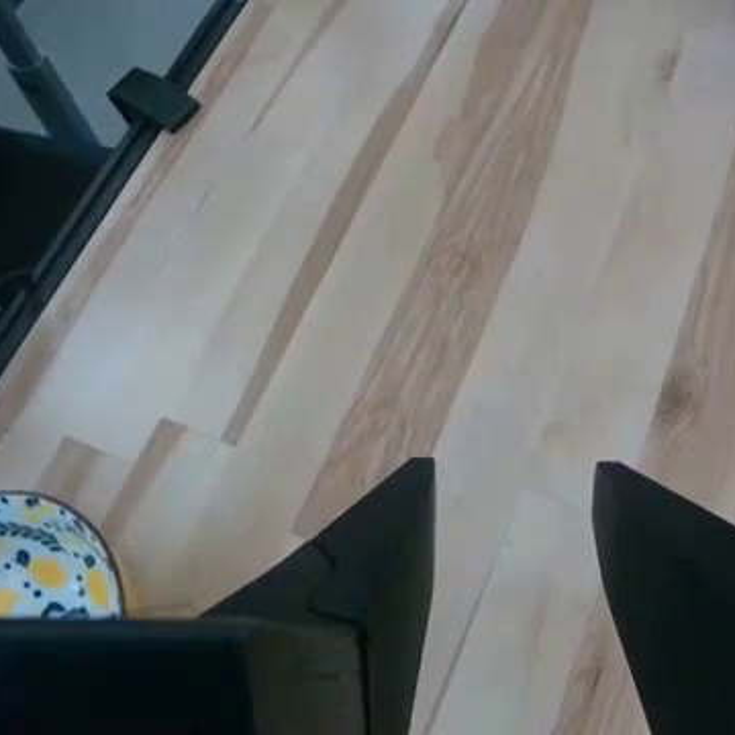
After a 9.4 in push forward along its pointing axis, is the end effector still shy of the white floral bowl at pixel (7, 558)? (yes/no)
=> No
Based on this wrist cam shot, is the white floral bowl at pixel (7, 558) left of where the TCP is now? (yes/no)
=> Yes
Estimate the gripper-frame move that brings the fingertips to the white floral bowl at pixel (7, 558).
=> 8.1 in left; 4.6 in down; 5.4 in forward
